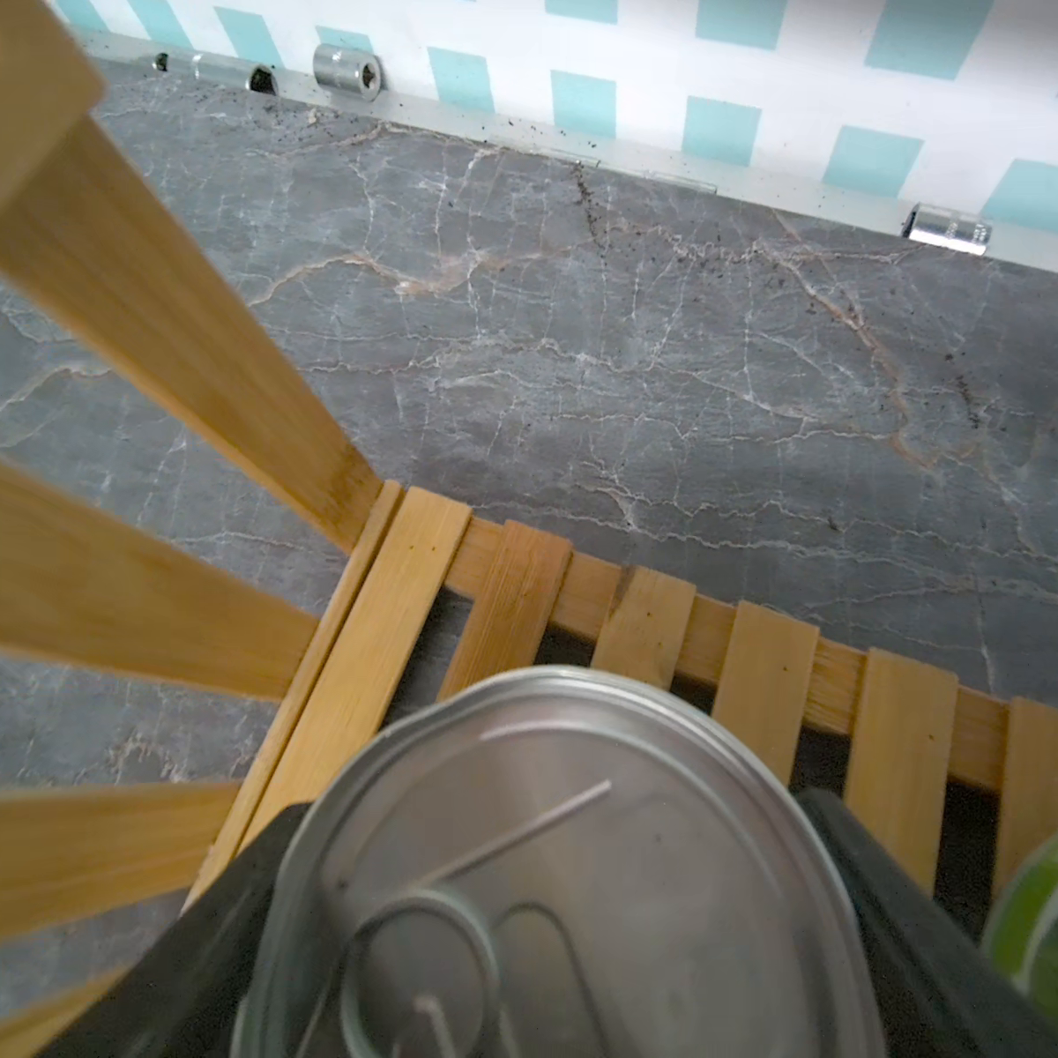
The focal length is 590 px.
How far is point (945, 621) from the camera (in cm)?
16.1
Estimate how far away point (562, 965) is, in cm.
7.0
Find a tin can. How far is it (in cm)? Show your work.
Location: (557, 879)
Endpoints: (281, 862), (829, 862)
Apparent size = 829 − 281 = 548 px
True size ≈ 6.9 cm
Depth = focal length × true size ÷ apparent size = 590 × 6.9 ÷ 548 = 7.4 cm
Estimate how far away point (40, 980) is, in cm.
15.1
